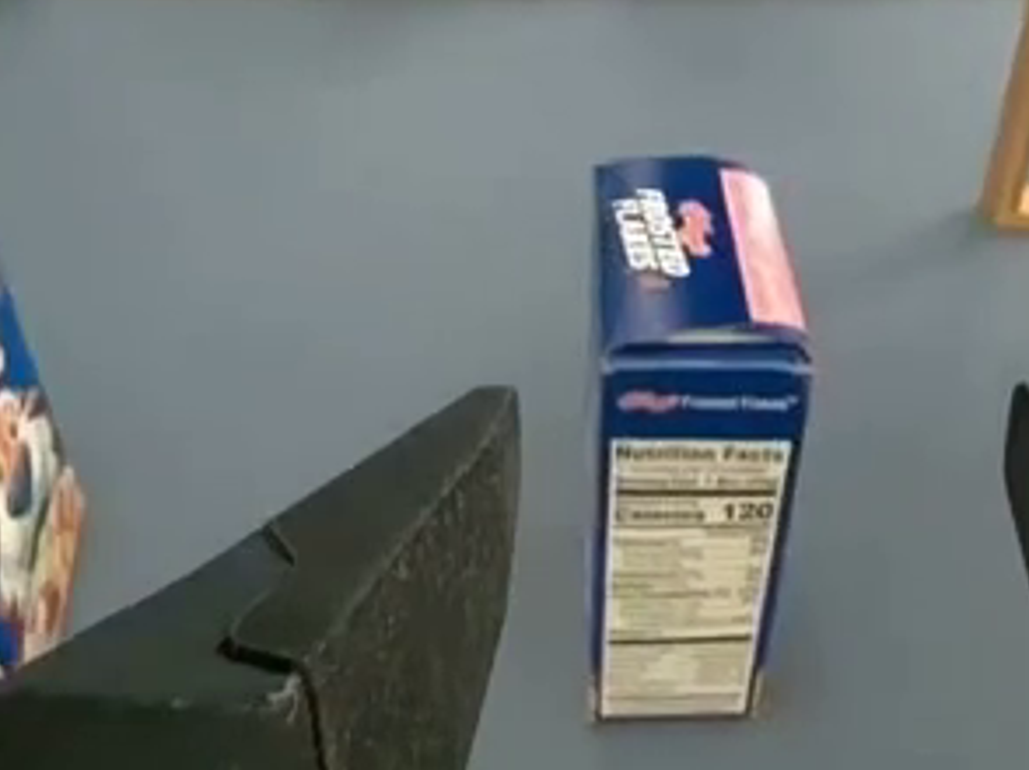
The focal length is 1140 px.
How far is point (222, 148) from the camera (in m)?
0.487
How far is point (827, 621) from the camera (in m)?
0.315
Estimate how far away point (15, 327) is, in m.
0.284
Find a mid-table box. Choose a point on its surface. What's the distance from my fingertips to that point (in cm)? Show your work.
Where the fingertips would meet: at (789, 443), depth ≈ 10.9 cm
Mid-table box: at (684, 435), depth ≈ 22.6 cm
Forward = object depth - fingertip depth = 22.6 - 10.9 = 11.7 cm
Right of the fingertips ≈ -0.9 cm
Down from the fingertips ≈ 1.8 cm
Straight-line distance = sqrt(forward^2 + right^2 + down^2) = sqrt(11.7^2 + (-0.9)^2 + 1.8^2) = 11.9 cm
